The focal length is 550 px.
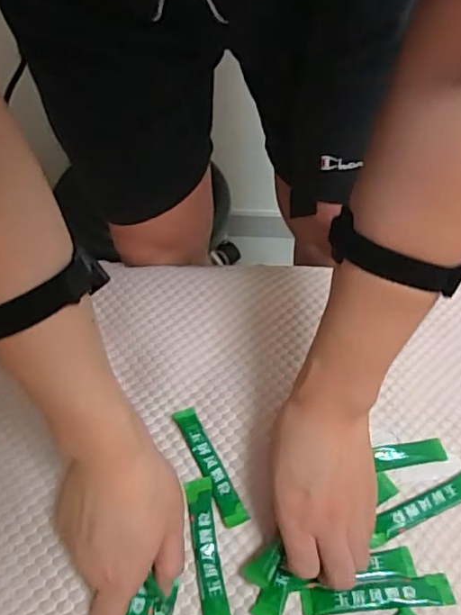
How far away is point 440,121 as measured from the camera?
0.295 metres

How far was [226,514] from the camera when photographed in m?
0.469

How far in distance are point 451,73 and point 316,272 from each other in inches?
14.26

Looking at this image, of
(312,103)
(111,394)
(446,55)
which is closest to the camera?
(446,55)

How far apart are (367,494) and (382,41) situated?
38.5cm

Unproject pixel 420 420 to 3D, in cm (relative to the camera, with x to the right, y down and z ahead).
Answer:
(18.5, 11.0, 53.7)

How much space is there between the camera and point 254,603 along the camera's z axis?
43.4cm

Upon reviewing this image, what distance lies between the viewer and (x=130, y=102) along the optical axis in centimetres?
51.2

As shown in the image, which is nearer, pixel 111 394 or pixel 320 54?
pixel 111 394

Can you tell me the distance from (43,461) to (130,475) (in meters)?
0.163

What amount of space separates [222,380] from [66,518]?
20.5cm

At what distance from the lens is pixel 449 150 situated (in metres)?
0.298

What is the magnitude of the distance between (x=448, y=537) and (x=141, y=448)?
283 mm

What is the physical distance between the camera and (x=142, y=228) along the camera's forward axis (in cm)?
61.4

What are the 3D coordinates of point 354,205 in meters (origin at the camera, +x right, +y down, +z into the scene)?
(0.079, -0.065, 0.350)

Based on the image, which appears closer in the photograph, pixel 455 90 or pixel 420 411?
pixel 455 90

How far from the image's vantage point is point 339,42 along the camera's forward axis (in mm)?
477

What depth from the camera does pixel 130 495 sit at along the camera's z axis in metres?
0.373

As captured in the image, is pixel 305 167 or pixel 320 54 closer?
pixel 320 54

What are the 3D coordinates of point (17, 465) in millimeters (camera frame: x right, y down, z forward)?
(-188, 140, 494)

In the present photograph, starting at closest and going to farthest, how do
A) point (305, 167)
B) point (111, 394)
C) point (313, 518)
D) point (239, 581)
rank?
point (111, 394)
point (313, 518)
point (239, 581)
point (305, 167)

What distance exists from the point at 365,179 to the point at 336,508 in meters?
0.234

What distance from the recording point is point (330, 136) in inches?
21.75
